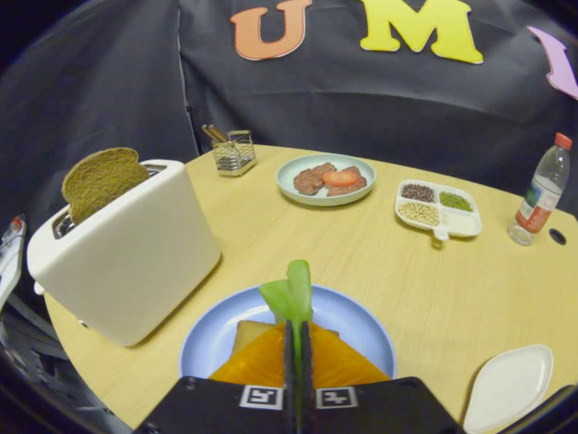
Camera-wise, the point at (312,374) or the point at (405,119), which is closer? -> the point at (312,374)
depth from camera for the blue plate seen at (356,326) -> 20.4 centimeters
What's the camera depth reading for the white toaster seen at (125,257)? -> 18.3 centimeters
